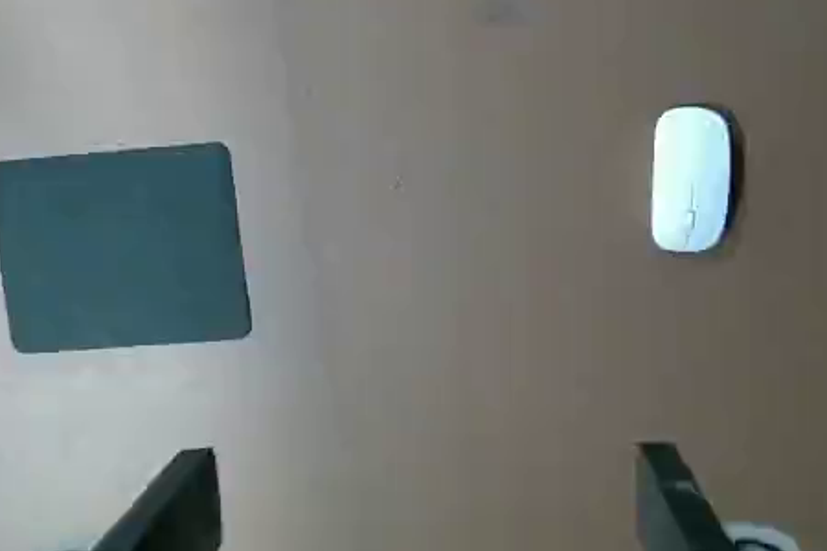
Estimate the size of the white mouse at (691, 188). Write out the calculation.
Physical size ≈ 11.2 cm
Edge pixels: (689, 252), (694, 107)
Apparent size = sqrt((694 - 689)^2 + (252 - 107)^2) = 145 px
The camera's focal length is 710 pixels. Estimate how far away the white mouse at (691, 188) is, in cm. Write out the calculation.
Distance = focal length * physical size / apparent size = 710 * 11.2 / 145 = 54.8 cm
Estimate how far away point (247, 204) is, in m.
0.579
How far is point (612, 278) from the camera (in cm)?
57.3
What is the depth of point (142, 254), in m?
0.587
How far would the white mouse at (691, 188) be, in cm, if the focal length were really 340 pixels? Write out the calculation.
Distance = focal length * physical size / apparent size = 340 * 11.2 / 145 = 26.3 cm
